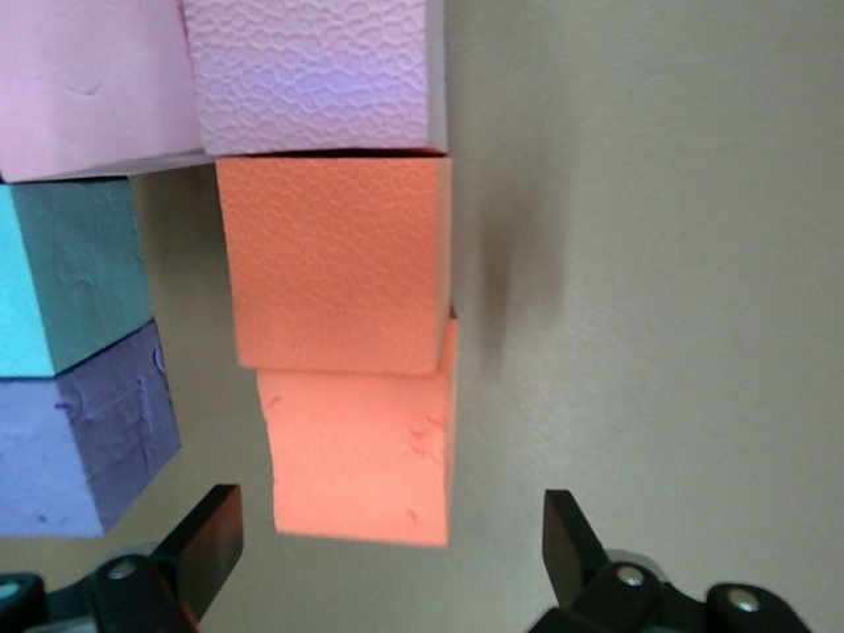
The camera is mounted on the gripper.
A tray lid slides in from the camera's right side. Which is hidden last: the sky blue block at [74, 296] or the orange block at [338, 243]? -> The sky blue block.
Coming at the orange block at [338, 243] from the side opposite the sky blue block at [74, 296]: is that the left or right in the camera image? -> Right.
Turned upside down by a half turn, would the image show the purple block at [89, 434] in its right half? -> Yes.
